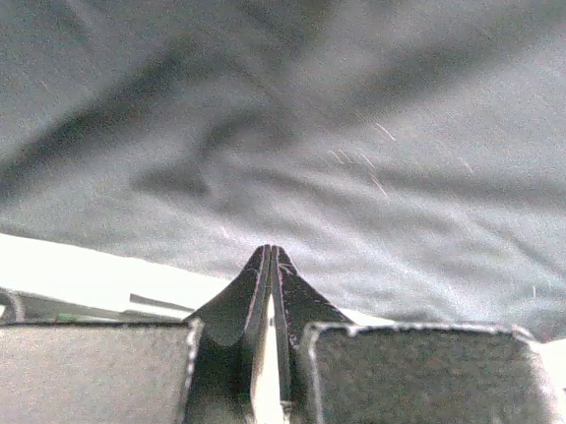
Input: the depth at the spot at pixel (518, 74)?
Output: 12.2 centimeters
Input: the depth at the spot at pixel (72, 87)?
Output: 11.2 centimeters
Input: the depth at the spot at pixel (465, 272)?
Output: 25.7 centimeters
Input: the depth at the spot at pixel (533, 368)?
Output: 3.3 centimeters
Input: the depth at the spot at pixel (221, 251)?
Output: 20.5 centimeters
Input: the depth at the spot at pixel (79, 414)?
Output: 2.9 centimeters
